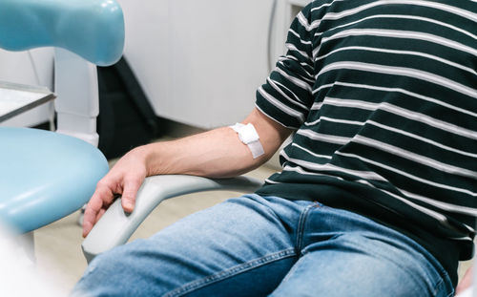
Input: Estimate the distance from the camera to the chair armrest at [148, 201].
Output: 1.64 meters
